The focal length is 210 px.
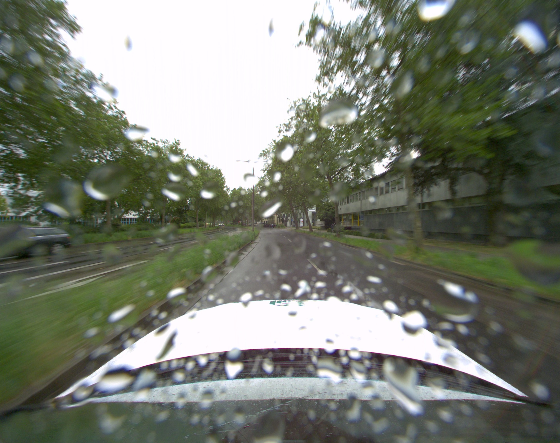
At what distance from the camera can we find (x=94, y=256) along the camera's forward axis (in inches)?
405

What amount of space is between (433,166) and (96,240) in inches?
1061

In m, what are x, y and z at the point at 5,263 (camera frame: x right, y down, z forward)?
(-11.24, 1.71, 8.45)

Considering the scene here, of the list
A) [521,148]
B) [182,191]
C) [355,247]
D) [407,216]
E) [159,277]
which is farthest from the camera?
[182,191]

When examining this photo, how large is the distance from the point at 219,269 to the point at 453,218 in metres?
21.2

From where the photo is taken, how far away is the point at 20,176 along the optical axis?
44.5 ft

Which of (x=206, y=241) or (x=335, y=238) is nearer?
(x=206, y=241)

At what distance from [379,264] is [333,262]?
1719mm

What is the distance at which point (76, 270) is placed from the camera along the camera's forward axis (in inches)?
274

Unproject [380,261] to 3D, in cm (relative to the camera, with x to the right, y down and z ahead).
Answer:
(406, 169, 881)

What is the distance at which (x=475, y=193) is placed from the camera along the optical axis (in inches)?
648

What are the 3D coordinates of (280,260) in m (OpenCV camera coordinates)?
(-0.16, 1.66, 8.79)

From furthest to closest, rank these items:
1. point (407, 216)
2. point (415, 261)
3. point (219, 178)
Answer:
point (219, 178) → point (407, 216) → point (415, 261)

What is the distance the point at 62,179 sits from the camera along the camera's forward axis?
19909mm

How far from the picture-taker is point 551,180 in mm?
11996

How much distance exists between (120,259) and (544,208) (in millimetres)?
23430

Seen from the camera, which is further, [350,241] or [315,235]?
[315,235]

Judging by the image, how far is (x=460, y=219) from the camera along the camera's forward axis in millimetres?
18284

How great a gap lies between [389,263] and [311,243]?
8838 mm

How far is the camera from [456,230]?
18.7 metres

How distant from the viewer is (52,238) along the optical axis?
35.0 feet

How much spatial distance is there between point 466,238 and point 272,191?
22252mm

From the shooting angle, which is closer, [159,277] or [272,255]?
[159,277]
